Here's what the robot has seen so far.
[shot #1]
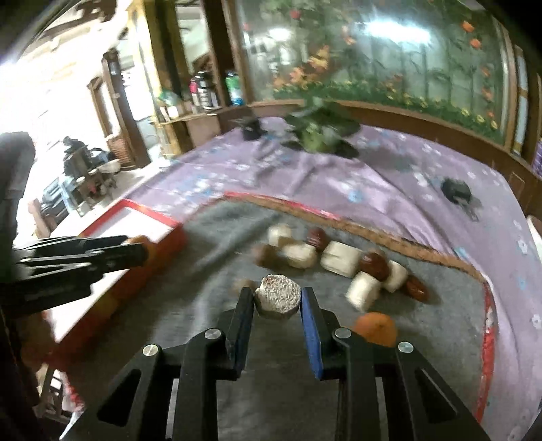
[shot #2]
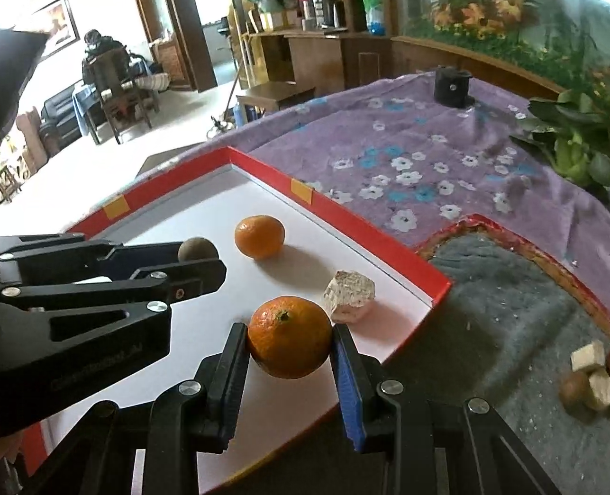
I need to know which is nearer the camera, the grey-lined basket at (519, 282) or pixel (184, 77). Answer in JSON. {"estimate": "grey-lined basket at (519, 282)"}
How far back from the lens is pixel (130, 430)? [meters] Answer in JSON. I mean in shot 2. {"estimate_m": 0.056}
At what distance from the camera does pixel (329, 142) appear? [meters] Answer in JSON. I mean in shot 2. {"estimate_m": 0.329}
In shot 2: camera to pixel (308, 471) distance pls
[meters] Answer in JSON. {"estimate_m": 0.111}
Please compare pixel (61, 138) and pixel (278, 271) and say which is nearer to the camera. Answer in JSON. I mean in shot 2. {"estimate": "pixel (278, 271)"}
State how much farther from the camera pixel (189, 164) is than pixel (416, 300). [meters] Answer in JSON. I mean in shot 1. {"estimate_m": 0.323}
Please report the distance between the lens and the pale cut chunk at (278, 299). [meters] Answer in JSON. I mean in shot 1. {"estimate_m": 0.121}
